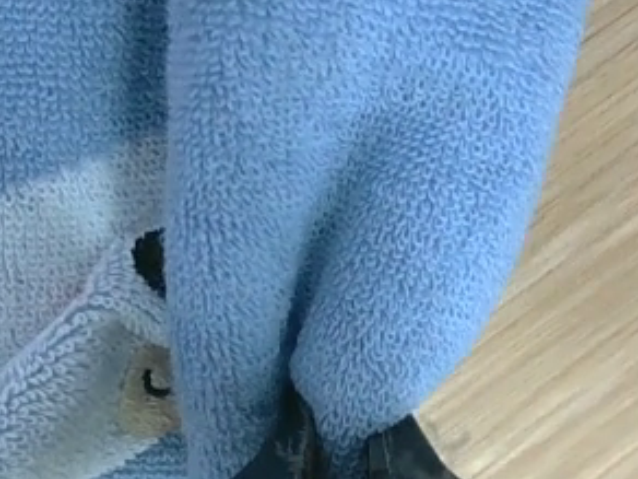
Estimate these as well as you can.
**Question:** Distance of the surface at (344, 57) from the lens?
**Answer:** about 123 mm

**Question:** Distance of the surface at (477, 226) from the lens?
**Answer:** about 128 mm

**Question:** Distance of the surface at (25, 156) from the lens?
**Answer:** about 148 mm

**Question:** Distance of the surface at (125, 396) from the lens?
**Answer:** about 147 mm

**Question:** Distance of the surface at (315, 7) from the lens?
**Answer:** about 121 mm

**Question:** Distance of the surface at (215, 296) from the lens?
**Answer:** about 129 mm

